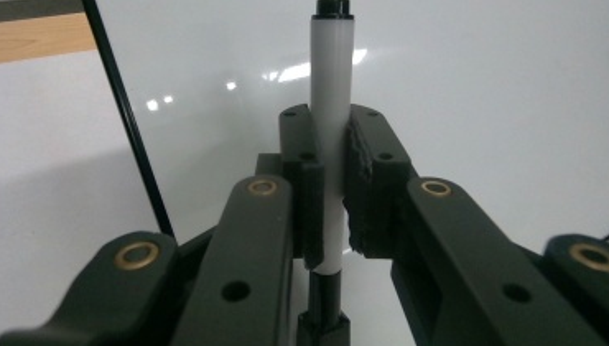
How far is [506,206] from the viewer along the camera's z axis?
0.165 metres

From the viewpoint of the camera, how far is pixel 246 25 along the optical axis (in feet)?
0.384

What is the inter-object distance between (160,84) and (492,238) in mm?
96

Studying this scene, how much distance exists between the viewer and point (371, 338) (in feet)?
0.446

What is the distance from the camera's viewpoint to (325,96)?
9.6 cm

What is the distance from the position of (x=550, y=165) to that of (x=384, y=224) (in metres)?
0.141

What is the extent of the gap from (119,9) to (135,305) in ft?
0.289

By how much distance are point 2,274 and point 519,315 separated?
0.221 metres

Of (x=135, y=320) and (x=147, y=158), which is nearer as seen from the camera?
(x=135, y=320)

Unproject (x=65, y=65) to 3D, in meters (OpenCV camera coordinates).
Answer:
(-0.183, -0.082, 0.270)

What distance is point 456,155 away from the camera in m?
0.153

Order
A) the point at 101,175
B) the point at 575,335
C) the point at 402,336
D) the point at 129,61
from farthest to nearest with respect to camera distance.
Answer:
the point at 101,175
the point at 402,336
the point at 129,61
the point at 575,335

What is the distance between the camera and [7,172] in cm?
20.9

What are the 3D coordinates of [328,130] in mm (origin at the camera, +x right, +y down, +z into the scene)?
(7, -12, 99)

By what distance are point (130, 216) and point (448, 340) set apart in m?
0.189

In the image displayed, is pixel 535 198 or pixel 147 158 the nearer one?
pixel 147 158

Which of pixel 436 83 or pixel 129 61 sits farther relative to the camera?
pixel 436 83

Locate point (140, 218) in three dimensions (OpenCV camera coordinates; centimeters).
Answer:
(-9.3, 2.6, 20.3)

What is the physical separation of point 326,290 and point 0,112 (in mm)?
256

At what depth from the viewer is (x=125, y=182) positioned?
0.217 m

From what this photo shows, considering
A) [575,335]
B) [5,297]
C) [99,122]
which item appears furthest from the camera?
[99,122]

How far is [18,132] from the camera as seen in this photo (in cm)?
22.7

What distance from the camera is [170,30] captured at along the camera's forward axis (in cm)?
10.8
